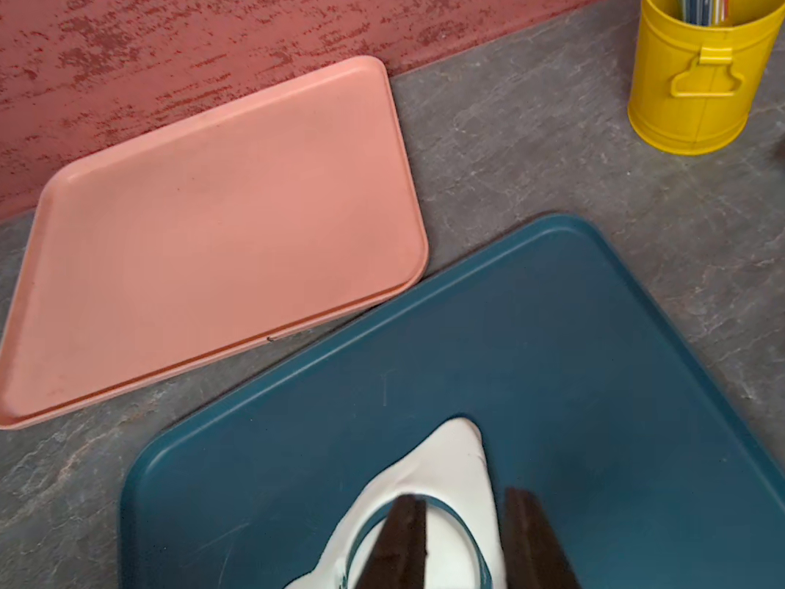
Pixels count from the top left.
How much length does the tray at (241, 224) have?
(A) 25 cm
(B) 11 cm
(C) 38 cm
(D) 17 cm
(C)
